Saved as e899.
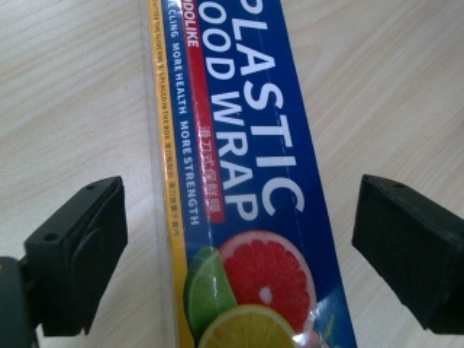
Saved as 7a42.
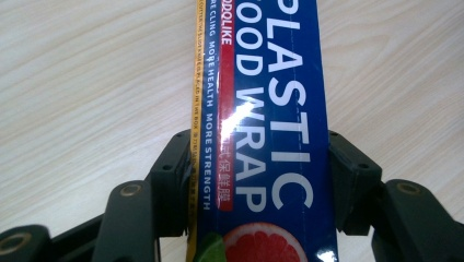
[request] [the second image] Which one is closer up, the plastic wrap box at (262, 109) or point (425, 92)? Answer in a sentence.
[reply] It looks like the plastic wrap box at (262, 109) is nearer.
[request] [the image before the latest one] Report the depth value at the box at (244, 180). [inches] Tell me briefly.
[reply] 3.6 in from the camera.
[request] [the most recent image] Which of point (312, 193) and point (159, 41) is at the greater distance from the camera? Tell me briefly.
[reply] Point (159, 41).
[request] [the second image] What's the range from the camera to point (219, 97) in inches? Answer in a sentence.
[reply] I'd say 3.5 in.
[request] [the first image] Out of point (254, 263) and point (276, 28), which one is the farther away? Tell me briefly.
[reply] Probably point (276, 28).
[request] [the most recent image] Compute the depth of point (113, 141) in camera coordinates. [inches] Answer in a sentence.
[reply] Point (113, 141) sits about 7.0 in away.
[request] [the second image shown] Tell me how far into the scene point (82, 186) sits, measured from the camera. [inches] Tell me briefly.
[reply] About 6.8 in.
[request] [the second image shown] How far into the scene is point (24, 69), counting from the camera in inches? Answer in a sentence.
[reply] The camera is 7.1 in from point (24, 69).
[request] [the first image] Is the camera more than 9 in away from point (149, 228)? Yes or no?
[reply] No.
